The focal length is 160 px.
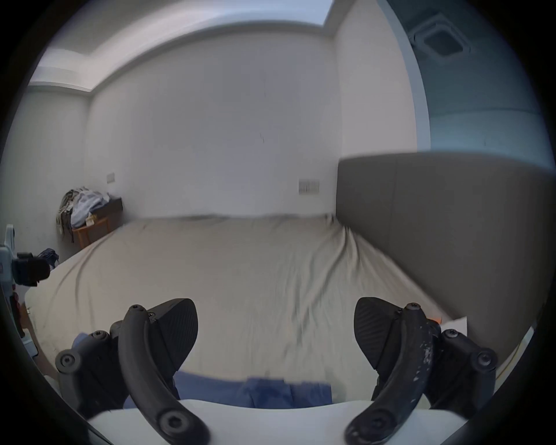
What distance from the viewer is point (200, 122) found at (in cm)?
113.5

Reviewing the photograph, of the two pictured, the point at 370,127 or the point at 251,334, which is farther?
the point at 370,127

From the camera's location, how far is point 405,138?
0.549 m

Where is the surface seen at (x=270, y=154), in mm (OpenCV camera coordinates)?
(-62, -557, 1263)

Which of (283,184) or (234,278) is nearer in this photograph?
(234,278)

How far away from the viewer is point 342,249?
801mm

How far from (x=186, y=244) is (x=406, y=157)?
1.175 meters

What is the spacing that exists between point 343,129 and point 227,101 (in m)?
1.010

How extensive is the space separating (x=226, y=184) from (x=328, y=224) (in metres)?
0.894

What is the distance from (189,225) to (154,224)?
379 millimetres

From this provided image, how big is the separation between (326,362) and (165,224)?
4.589 feet

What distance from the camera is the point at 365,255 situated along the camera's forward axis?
0.735 m

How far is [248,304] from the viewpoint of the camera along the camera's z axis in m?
0.464

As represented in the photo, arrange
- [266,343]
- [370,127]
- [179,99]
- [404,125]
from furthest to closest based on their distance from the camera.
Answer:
[179,99] → [370,127] → [404,125] → [266,343]

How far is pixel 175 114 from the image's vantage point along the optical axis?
1.082 m

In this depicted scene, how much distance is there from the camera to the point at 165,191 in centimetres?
129.5

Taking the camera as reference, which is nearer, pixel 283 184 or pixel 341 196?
pixel 341 196

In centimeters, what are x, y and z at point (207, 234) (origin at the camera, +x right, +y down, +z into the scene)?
(-45.1, 7.3, 99.0)

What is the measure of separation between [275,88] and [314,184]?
908 millimetres

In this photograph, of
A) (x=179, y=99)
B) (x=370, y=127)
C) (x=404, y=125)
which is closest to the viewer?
(x=404, y=125)

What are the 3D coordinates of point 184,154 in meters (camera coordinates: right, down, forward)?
(-0.818, -0.598, 1.212)

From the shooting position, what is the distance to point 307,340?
33.9cm

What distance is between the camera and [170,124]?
110.7cm
